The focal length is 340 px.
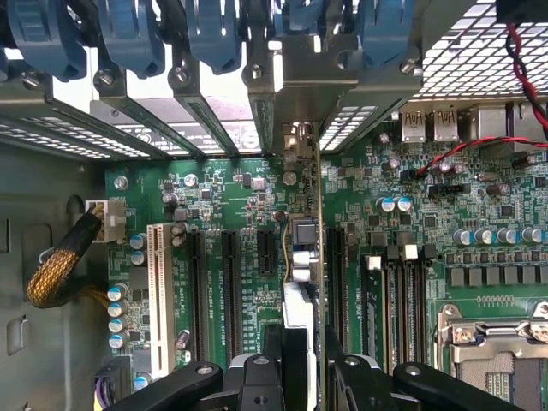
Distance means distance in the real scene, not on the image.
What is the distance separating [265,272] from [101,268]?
0.097 meters

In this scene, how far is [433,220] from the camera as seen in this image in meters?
0.200

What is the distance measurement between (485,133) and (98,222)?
0.650ft

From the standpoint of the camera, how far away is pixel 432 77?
13.7cm

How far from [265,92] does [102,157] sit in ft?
0.425

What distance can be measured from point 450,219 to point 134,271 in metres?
0.190

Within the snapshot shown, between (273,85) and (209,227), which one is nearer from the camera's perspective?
(273,85)

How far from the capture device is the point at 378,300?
0.195m

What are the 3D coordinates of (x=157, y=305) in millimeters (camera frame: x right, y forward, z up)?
(-66, 189, -54)

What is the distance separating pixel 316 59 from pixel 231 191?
0.122 meters

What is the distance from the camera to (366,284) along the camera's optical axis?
0.198m

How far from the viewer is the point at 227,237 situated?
199mm

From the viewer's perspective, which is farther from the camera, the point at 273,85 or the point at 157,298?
the point at 157,298

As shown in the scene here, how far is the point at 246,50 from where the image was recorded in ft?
0.292

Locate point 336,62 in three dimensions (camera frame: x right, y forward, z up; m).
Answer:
(0.017, 0.089, 0.039)

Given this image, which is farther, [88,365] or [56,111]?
[88,365]

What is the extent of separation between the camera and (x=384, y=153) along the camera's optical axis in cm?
20.1

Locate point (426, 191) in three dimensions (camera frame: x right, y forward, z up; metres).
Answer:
(0.092, 0.200, 0.011)

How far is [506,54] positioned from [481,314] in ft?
0.491

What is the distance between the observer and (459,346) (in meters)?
0.194

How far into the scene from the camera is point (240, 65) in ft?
0.286
